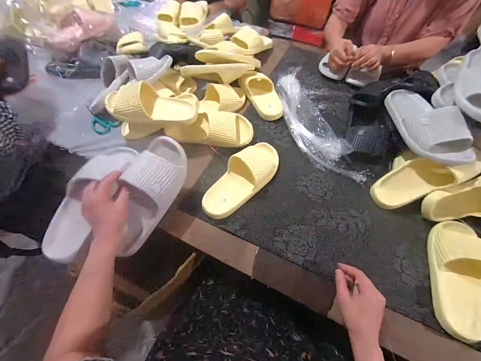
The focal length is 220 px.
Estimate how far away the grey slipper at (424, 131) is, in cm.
53.1
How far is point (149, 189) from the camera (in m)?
0.43
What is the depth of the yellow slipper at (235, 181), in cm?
55.6
